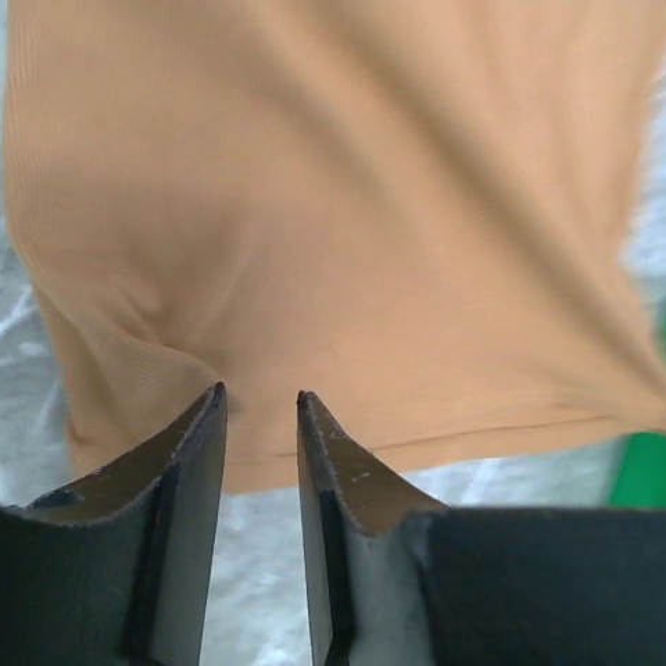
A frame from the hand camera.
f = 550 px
For the tan cloth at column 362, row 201 versus the green tray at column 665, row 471, the item nearer the tool tip is the tan cloth.
